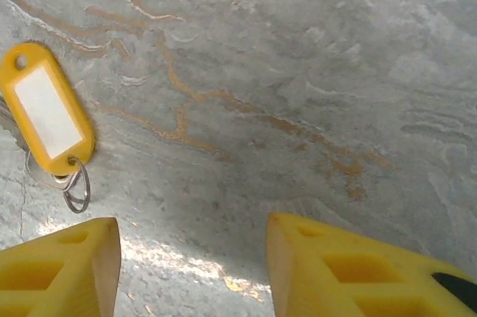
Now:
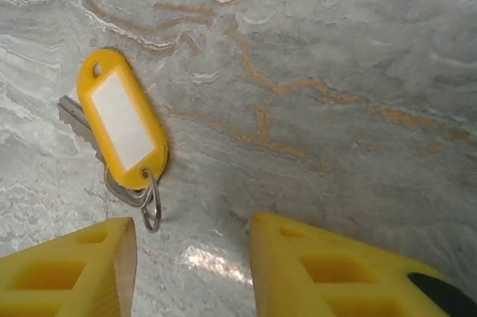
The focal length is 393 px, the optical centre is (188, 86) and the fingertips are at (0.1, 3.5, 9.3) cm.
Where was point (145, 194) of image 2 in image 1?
[70, 179]
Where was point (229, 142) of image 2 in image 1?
[152, 136]
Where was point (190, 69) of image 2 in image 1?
[119, 72]
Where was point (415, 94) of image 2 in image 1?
[294, 109]
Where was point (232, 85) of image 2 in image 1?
[158, 90]
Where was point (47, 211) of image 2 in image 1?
out of view
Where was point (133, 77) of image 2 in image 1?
[61, 73]
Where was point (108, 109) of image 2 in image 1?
[33, 101]
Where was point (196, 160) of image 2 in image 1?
[121, 150]
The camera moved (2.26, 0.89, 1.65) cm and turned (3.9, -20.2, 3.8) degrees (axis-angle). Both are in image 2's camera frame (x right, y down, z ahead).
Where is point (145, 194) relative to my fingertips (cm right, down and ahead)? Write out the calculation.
Same point in image 1: (70, 179)
Lens distortion: small
Corrected for the turn = (70, 179) rotated by (-3.9, 20.2, -3.8) degrees = (218, 207)
Parallax in x = 218 - 145 = 73 px
Pixels from centre = 218 - 188 = 30 px
Depth = (focal length × move right - pixels from centre × move ahead) / parallax = (393 × 2.26 - 30 × 1.65) / 73 = (888.18 - 49.5) / 73 = 838.68 / 73 = 11.5 cm
Right of the camera = (x - centre x) × depth / focal length = (145 - 188) × 11.5 / 393 = -1.3 cm
Down from the camera = (y - centre y) × depth / focal length = (194 - 86) × 11.5 / 393 = 3.2 cm
Offset = (right, down, depth) - fingertips = (-1.3, 3.2, 11.5) - (0.1, 3.5, 9.3) = (-1.4, -0.3, 2.2) cm
If I closed now, would that point be between the fingertips? no
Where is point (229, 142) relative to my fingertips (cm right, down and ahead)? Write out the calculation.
Same point in image 1: (152, 136)
Lens distortion: small
Corrected for the turn = (152, 136) rotated by (-3.9, 20.2, -3.8) degrees = (298, 163)
Parallax in x = 298 - 229 = 69 px
Pixels from centre = 298 - 188 = 110 px
Depth = (focal length × move right - pixels from centre × move ahead) / parallax = (393 × 2.26 - 110 × 1.65) / 69 = (888.18 - 181.5) / 69 = 706.68 / 69 = 10.2 cm
Right of the camera = (x - centre x) × depth / focal length = (229 - 188) × 10.2 / 393 = 1.1 cm
Down from the camera = (y - centre y) × depth / focal length = (142 - 86) × 10.2 / 393 = 1.5 cm
Offset = (right, down, depth) - fingertips = (1.1, 1.5, 10.2) - (0.1, 3.5, 9.3) = (1.0, -2.0, 0.9) cm
If I closed now, would that point be between the fingertips? no
